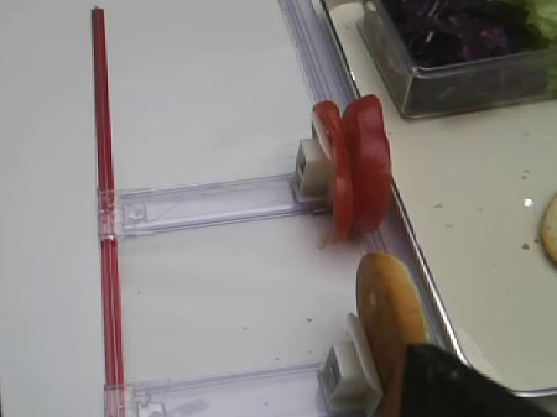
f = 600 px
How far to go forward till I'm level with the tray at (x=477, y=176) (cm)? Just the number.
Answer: 29.2
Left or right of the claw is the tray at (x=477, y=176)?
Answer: right
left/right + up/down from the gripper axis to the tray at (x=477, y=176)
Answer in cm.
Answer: right by 18.9 / down by 3.3
